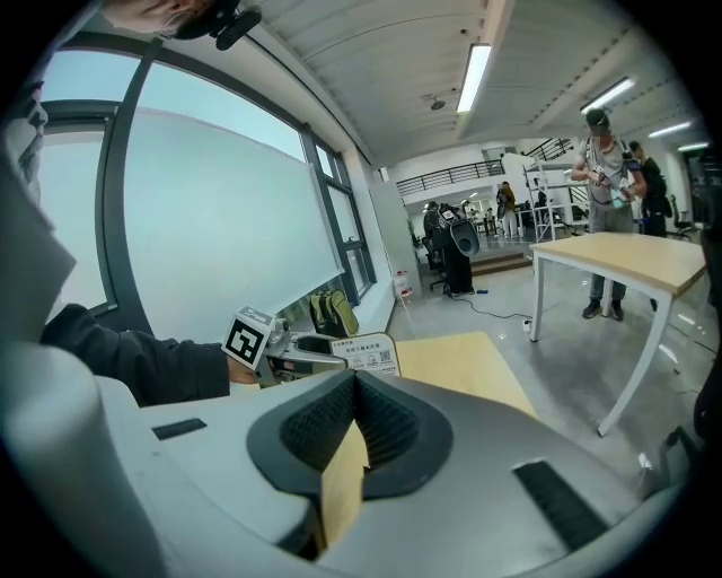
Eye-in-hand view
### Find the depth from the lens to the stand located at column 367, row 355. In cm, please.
Approximately 27 cm.

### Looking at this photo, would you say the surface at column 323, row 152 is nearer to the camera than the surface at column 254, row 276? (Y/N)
N.

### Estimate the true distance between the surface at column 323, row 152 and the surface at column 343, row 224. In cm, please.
~108 cm

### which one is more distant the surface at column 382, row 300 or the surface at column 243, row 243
The surface at column 382, row 300 lies farther out.

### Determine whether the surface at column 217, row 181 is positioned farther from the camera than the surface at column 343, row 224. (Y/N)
N.

